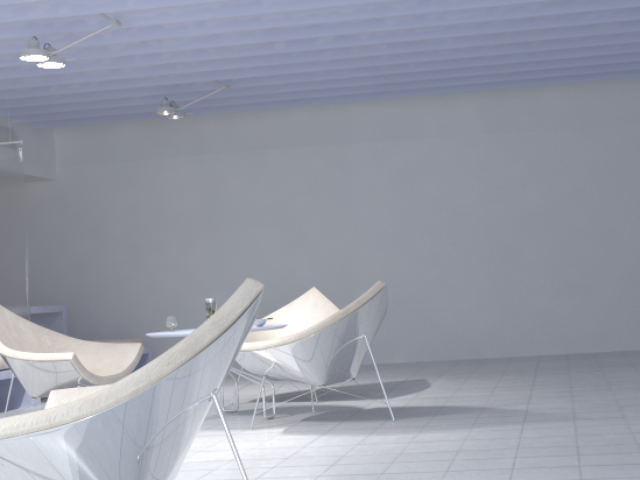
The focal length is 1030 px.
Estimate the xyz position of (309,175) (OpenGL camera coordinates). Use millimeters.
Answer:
(-94, 624, -10105)

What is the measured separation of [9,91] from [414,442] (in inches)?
216

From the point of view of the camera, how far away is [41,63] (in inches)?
265

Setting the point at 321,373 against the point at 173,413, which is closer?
the point at 173,413

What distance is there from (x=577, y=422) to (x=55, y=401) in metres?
2.75

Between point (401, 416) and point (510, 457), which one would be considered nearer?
point (510, 457)

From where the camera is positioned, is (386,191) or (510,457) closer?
(510,457)

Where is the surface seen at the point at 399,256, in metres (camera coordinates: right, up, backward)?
(0.76, -0.16, -9.87)

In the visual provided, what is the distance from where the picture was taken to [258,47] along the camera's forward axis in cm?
759

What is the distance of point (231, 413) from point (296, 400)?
635 mm

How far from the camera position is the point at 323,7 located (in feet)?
21.1

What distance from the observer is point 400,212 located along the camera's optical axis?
9.89m

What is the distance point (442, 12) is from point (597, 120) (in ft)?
10.3

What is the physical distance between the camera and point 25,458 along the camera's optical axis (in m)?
2.33

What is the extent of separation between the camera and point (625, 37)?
302 inches

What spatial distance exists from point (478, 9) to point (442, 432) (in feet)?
10.5

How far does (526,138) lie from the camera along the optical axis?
9.63m

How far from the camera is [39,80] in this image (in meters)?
8.35

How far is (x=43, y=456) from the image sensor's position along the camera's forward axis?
2329 millimetres

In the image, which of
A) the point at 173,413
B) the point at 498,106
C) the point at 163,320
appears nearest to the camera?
the point at 173,413

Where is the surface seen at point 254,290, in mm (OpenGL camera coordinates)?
(-163, -129, -2635)

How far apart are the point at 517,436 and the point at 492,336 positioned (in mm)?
5068

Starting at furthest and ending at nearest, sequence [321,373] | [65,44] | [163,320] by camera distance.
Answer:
1. [163,320]
2. [65,44]
3. [321,373]
